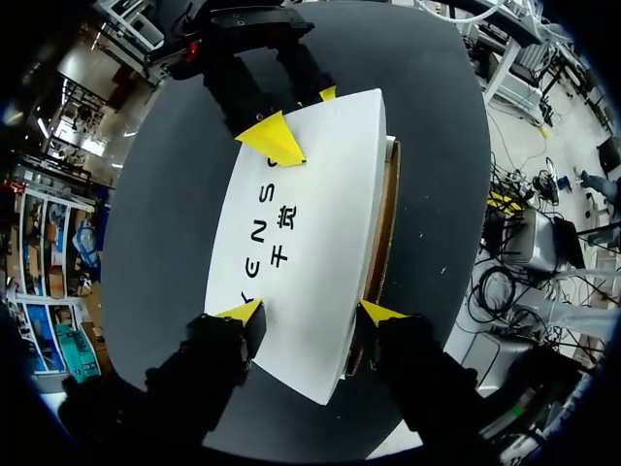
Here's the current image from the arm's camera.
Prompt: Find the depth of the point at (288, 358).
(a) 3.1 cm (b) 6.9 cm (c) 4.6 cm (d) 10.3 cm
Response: d

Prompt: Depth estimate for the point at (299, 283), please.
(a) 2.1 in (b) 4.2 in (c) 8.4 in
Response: b

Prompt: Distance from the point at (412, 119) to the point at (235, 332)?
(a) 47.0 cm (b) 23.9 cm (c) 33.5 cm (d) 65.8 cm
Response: b

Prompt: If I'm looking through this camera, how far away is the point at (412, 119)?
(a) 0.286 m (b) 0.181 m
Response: b

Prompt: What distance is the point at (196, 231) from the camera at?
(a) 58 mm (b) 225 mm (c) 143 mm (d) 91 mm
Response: b

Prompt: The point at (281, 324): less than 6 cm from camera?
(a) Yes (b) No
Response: b

